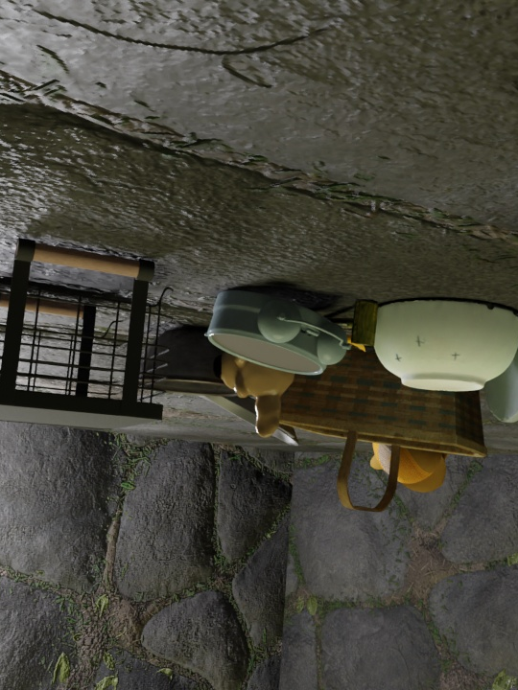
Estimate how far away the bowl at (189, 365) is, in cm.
106.9
